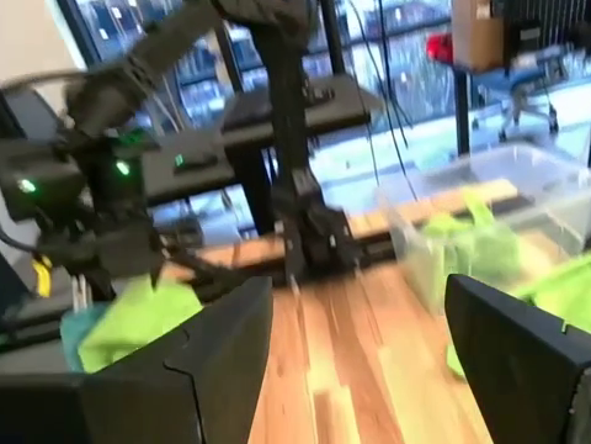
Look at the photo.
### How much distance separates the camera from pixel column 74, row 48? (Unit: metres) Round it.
3.21 metres

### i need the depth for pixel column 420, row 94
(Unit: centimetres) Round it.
353 centimetres

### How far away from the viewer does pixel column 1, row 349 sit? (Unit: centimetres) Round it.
71 centimetres

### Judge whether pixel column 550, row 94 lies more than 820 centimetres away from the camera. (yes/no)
No

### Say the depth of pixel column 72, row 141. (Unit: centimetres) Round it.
41 centimetres

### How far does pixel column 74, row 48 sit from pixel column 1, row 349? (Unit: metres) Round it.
3.18 metres

